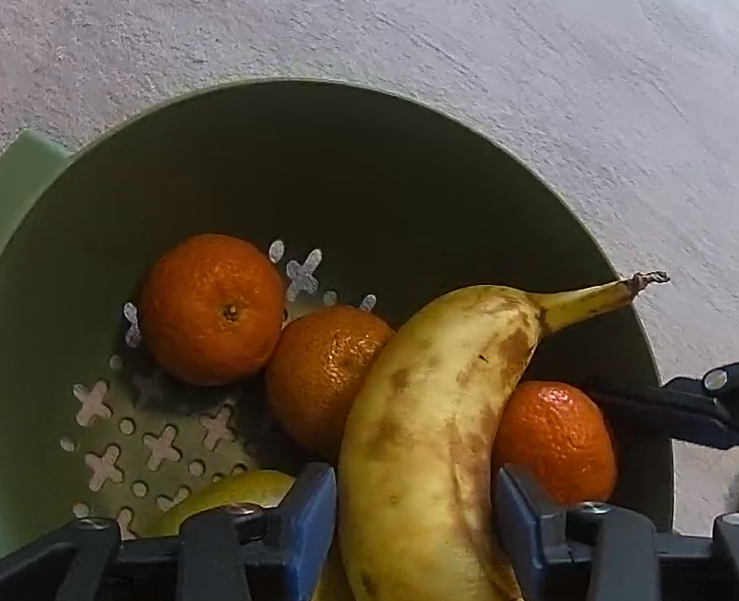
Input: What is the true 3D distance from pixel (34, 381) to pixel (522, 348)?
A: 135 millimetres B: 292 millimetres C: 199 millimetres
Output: A
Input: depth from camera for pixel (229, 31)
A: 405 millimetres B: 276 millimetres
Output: B
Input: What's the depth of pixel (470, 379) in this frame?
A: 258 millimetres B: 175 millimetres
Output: B
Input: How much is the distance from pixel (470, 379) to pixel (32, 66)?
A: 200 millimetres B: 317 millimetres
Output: A
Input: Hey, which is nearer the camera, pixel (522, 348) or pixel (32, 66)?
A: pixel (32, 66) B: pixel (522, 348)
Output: B
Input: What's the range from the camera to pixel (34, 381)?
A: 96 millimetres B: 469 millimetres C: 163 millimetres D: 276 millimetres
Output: C
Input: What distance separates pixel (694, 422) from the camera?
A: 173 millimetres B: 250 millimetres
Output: A
